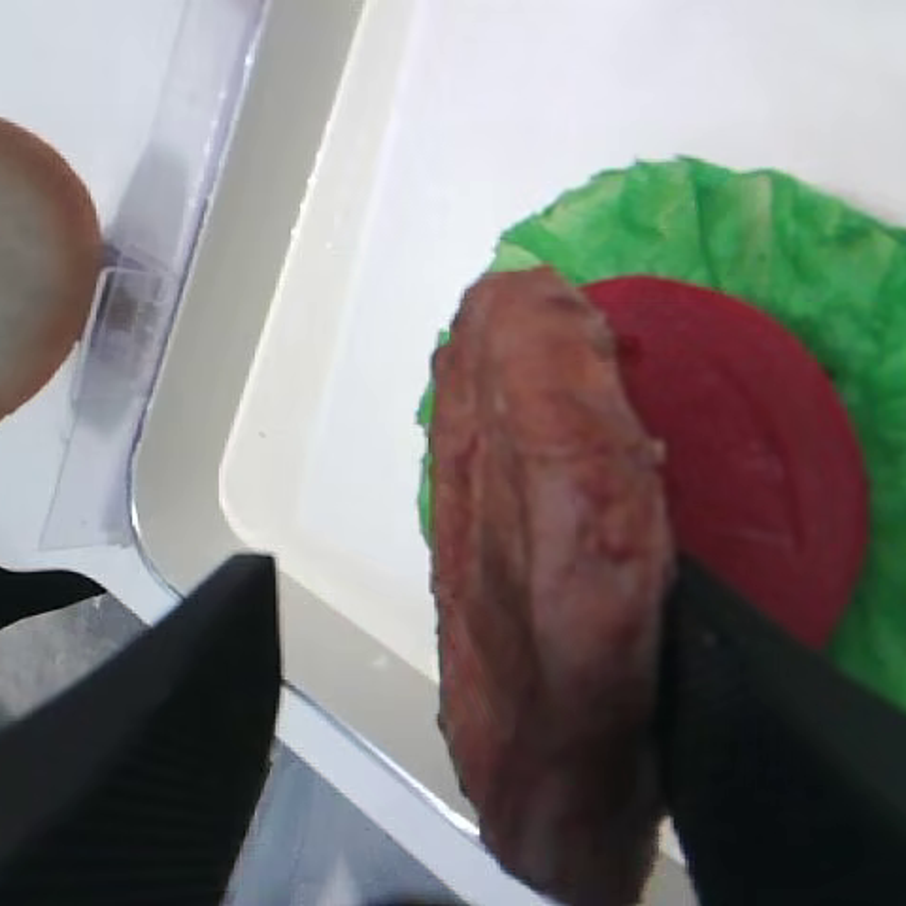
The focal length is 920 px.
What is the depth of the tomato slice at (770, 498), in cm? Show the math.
Real size ≈ 6.5 cm
Endpoints: (692, 285), (824, 645)
Apparent size = √((824 - 692)² + (645 - 285)²) = 383 px
Distance = focal length · real size / apparent size = 920 · 6.5 / 383 = 15.6 cm
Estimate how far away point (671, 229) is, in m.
0.173
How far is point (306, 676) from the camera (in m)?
0.237
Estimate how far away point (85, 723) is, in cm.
7.8
